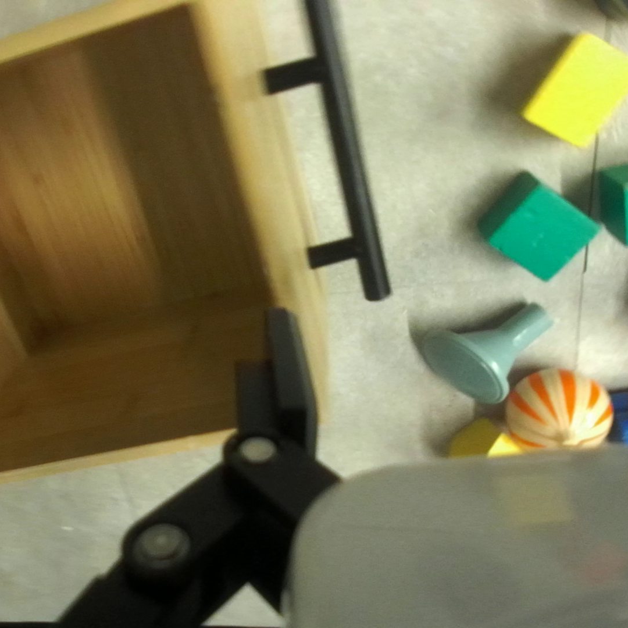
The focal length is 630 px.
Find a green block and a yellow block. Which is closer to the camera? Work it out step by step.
Green block: pixel (538, 226), depth ≈ 30.7 cm
Yellow block: pixel (583, 91), depth ≈ 27.0 cm
Comparison: 27.0 < 30.7
Closer: yellow block
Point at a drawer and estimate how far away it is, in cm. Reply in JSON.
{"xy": [270, 221], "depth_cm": 20.4}
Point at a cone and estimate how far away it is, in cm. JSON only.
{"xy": [472, 361], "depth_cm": 33.8}
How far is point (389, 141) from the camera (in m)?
0.32
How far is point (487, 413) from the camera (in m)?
0.39
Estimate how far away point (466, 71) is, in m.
0.30
